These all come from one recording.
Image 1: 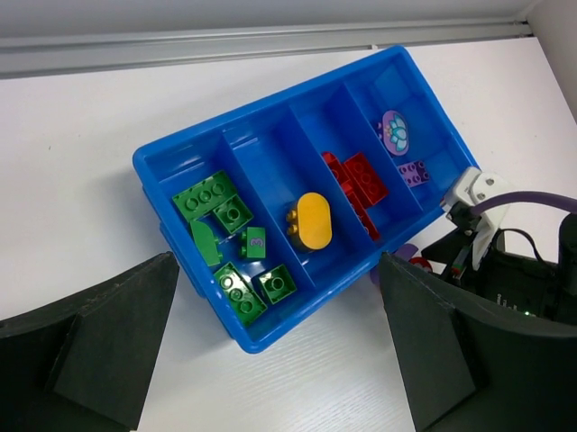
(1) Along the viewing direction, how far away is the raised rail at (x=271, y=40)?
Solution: approximately 0.484 m
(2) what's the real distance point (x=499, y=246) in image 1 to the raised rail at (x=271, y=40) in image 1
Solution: approximately 0.384 m
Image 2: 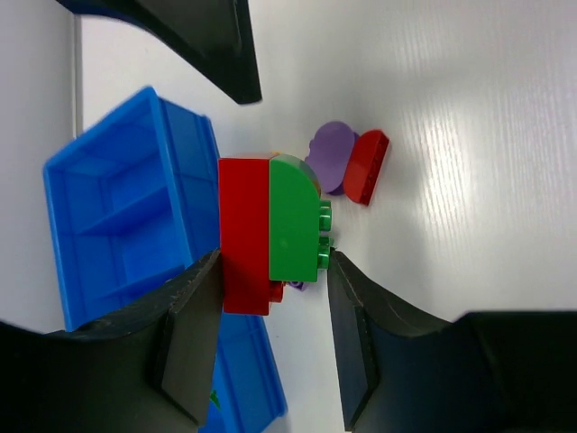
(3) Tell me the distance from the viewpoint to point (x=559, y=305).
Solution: approximately 0.252 m
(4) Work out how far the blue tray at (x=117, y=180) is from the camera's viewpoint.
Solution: approximately 0.476 m
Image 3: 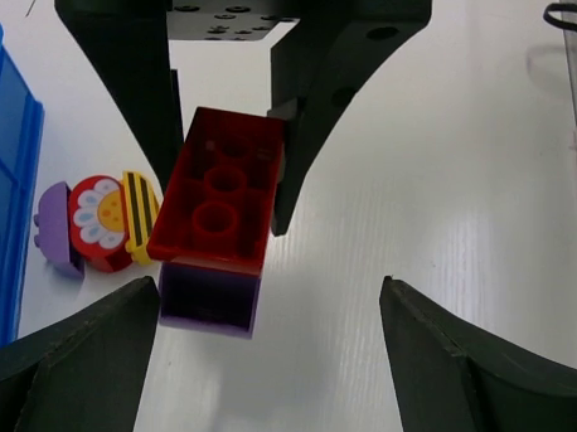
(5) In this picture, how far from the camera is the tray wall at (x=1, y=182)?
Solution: approximately 0.338 m
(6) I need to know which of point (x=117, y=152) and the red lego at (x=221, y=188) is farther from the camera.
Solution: point (x=117, y=152)
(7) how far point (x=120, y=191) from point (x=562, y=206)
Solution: approximately 0.344 m
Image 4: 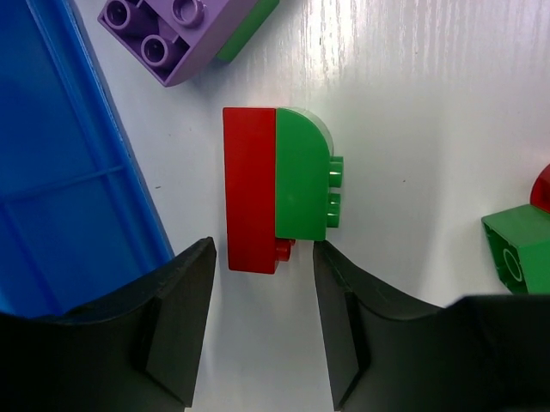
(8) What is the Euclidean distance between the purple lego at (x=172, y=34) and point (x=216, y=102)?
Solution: approximately 0.039 m
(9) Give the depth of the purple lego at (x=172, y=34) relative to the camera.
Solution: approximately 0.112 m
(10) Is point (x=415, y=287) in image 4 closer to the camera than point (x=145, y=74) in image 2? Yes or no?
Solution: yes
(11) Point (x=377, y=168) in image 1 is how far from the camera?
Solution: approximately 0.436 m
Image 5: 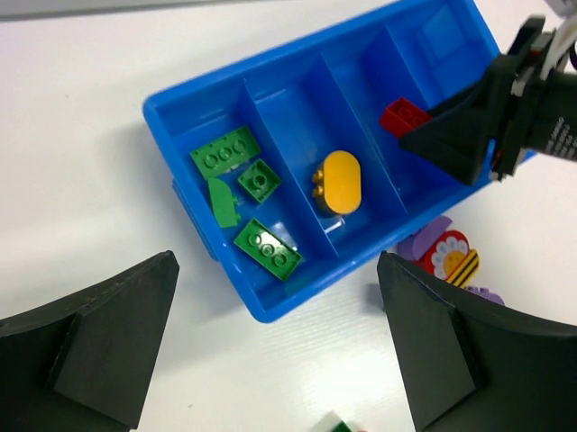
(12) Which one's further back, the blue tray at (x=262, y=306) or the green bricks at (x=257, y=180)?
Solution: the green bricks
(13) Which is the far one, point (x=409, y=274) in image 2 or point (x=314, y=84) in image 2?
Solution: point (x=314, y=84) in image 2
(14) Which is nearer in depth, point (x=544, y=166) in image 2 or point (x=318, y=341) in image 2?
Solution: point (x=544, y=166) in image 2
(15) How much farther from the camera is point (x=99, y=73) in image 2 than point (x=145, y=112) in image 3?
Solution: 0.369 m
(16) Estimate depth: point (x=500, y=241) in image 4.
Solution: approximately 0.134 m
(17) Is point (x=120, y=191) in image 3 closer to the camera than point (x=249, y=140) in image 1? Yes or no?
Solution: yes
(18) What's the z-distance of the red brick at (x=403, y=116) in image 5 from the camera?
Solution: approximately 0.337 m
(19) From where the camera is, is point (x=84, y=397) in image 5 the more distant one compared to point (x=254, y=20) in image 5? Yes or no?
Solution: no
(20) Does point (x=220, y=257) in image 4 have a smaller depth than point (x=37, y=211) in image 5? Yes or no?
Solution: yes
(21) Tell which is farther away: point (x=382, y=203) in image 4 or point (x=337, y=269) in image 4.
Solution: point (x=382, y=203) in image 4
